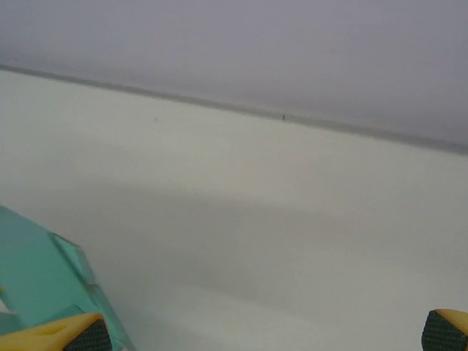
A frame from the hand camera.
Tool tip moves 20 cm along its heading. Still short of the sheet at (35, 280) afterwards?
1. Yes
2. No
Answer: 2
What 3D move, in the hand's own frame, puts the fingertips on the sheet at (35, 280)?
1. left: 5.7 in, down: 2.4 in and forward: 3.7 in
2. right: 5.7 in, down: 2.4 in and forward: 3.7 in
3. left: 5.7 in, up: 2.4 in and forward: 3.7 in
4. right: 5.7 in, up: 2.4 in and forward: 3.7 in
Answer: 1
